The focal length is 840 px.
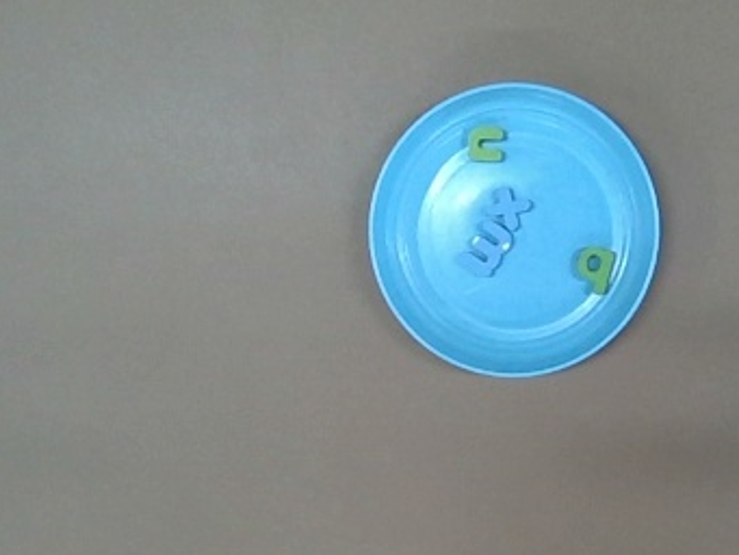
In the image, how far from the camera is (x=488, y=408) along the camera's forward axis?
611mm

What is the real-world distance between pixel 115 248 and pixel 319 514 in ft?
0.813

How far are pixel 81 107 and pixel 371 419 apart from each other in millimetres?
303

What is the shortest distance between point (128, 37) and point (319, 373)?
0.269 metres

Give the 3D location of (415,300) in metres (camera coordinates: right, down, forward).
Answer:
(0.033, 0.017, 0.600)

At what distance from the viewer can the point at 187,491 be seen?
66.0 centimetres

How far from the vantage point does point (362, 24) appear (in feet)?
2.001

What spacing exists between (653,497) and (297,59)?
1.332 ft

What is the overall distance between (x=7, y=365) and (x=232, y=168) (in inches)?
9.15

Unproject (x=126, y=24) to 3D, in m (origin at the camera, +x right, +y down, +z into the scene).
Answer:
(-0.165, -0.173, 0.641)

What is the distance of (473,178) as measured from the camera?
596 millimetres

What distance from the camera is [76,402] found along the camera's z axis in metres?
0.670

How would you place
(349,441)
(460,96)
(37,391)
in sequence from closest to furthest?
1. (460,96)
2. (349,441)
3. (37,391)

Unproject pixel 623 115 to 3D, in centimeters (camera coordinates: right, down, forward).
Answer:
(17.6, -11.2, 58.0)

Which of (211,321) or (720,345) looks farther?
(211,321)

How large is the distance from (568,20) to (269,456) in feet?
1.251

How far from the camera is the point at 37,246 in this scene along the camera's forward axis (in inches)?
26.21

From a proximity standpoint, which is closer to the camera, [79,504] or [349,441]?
[349,441]

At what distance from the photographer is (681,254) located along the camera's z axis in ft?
1.896

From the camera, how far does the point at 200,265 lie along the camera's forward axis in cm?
64.4

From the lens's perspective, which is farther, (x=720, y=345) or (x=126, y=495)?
(x=126, y=495)

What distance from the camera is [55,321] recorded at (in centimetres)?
66.8

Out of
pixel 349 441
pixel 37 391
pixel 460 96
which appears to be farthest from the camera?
pixel 37 391
